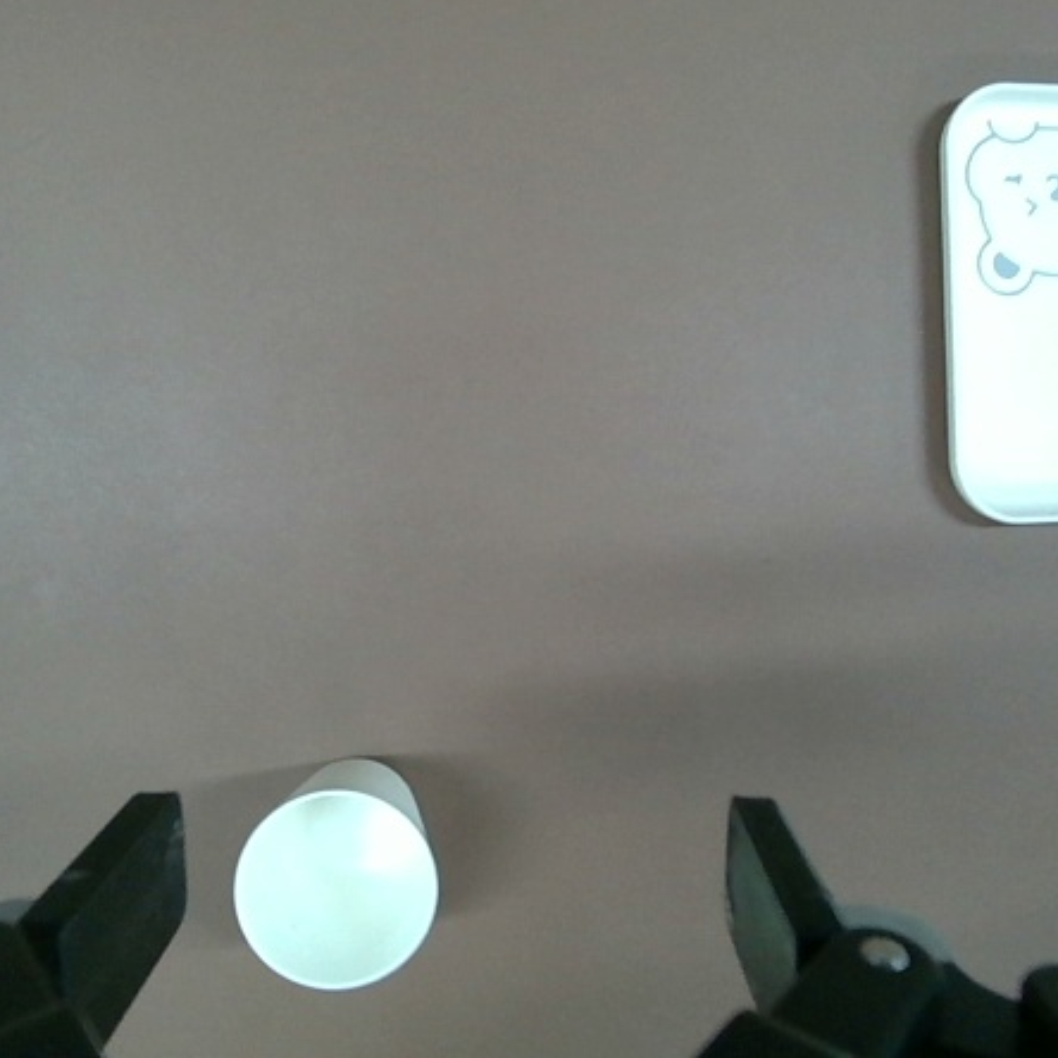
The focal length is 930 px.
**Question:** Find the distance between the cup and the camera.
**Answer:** The cup sits 33.6 cm from the camera.

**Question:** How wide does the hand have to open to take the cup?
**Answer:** Measured across, the cup comes to 7.5 cm.

